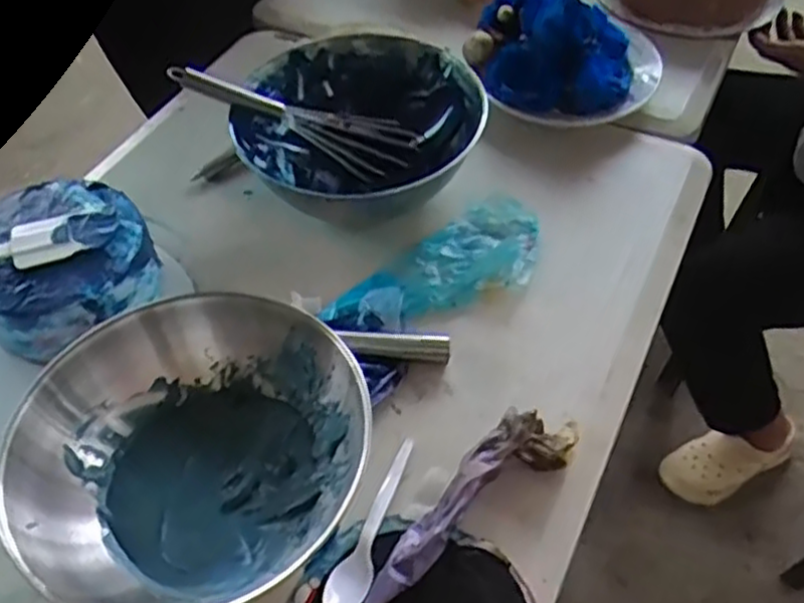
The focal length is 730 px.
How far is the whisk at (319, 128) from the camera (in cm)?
72.1
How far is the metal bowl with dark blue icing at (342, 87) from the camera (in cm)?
73.9
